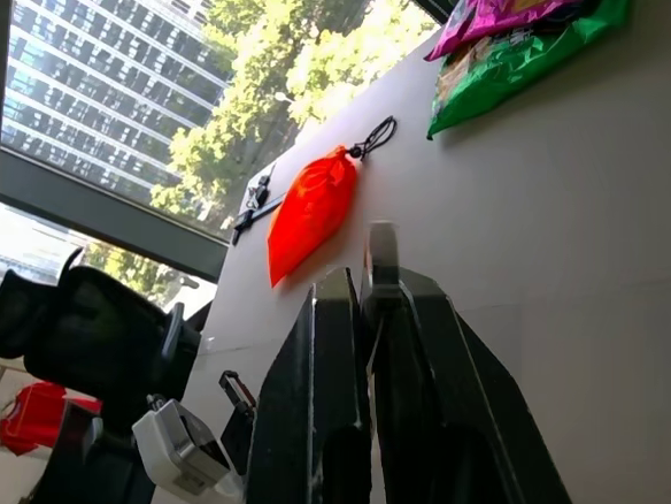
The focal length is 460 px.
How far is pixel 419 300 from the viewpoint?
76 millimetres

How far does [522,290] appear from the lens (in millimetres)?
324

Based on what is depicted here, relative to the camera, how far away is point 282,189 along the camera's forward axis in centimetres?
81.3

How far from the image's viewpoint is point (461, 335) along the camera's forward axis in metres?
0.071

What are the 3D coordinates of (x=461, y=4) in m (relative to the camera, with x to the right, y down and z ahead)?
(0.131, -0.256, 0.469)

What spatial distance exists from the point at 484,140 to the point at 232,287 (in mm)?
544

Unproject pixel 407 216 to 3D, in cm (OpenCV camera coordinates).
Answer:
(7.5, -3.6, 47.5)

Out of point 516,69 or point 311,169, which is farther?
point 311,169

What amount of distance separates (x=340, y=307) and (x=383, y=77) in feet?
2.077

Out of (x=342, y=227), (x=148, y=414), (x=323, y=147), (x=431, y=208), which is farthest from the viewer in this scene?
(x=323, y=147)

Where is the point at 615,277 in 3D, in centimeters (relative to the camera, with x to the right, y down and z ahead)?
(16.8, 1.6, 27.5)

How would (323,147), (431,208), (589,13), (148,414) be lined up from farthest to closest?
(323,147) > (431,208) > (589,13) > (148,414)

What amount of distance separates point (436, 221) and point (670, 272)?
206 mm

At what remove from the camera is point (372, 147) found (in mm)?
595

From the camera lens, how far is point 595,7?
336mm

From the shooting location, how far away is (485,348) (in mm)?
71

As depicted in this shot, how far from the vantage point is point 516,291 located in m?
0.328

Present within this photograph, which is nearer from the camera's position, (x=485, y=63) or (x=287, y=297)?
(x=485, y=63)

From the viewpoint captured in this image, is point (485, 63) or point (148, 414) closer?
point (148, 414)

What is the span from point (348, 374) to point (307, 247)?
53.8 cm

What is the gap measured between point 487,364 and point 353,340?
0.020 metres

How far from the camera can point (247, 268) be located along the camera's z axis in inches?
31.53

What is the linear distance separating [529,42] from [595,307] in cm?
23.4
